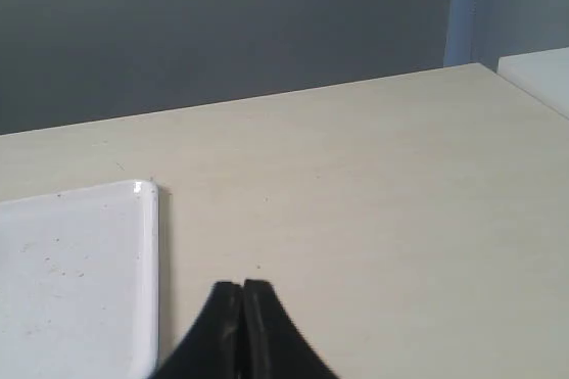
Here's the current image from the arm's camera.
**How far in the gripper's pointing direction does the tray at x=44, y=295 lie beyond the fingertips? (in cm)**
about 24.1 cm

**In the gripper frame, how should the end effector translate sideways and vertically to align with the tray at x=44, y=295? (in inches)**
left 6.1 in, down 5.9 in

